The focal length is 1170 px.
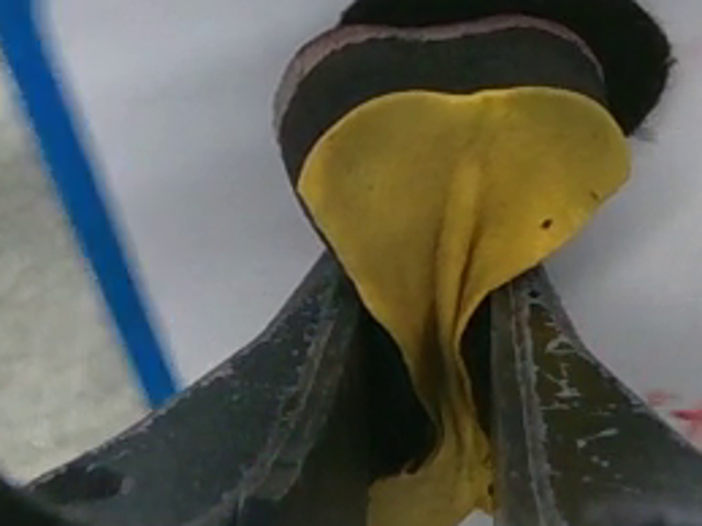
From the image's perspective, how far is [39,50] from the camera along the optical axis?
12.9 cm

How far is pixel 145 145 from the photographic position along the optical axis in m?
0.140

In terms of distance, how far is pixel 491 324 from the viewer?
0.123 m

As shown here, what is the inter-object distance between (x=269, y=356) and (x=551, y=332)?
0.026m

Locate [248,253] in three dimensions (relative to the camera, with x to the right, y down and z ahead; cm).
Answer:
(-1.3, -0.2, 15.4)

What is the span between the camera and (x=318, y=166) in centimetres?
11.8

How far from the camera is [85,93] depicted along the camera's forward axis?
0.439 ft

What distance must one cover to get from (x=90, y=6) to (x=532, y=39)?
47 millimetres

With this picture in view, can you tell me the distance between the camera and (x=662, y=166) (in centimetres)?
14.9

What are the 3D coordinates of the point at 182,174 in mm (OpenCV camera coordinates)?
(-20, -11, 143)

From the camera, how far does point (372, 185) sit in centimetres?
11.9

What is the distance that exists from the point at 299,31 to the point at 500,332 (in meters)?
0.041

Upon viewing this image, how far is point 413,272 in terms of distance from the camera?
0.409ft

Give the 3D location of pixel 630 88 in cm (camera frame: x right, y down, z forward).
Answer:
(3.4, -2.1, 13.6)

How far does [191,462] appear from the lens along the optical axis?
8.4cm

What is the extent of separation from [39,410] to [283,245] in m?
0.148
